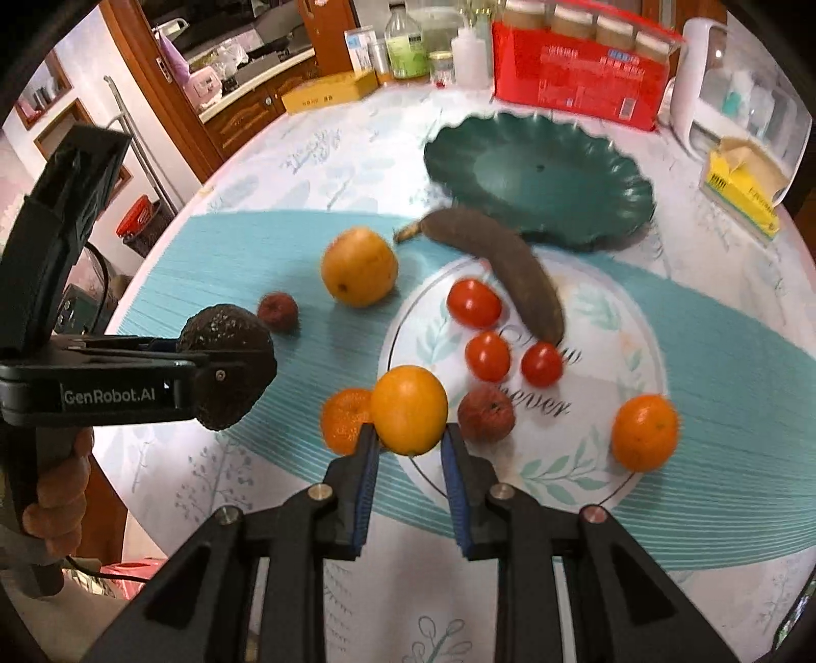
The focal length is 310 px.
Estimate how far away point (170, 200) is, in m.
1.010
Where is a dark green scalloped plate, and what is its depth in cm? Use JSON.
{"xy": [536, 173], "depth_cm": 26.2}
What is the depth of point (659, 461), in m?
0.124
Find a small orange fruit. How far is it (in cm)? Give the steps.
Position in the image: (409, 401)
Endpoints: (409, 365), (409, 455)
Apparent size = 455 - 365 = 90 px
Physical size ≈ 3.3 cm
Depth = focal length * physical size / apparent size = 310 * 3.3 / 90 = 11.4 cm
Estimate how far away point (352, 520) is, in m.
0.067
